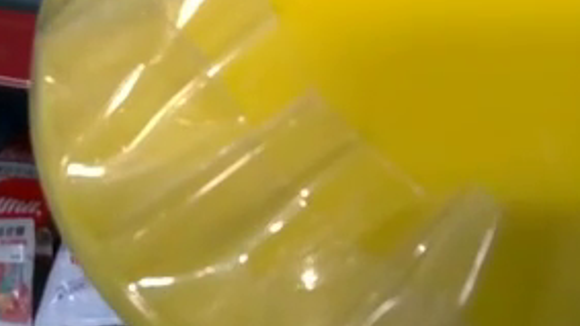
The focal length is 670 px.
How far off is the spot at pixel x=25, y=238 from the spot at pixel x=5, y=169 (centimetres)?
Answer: 12.3
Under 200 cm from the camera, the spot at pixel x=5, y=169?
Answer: yes
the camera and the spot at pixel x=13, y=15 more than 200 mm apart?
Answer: yes
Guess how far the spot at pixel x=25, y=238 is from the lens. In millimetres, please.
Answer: 736
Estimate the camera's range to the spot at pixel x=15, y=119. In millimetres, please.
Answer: 871
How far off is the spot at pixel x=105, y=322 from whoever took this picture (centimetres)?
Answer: 69.9
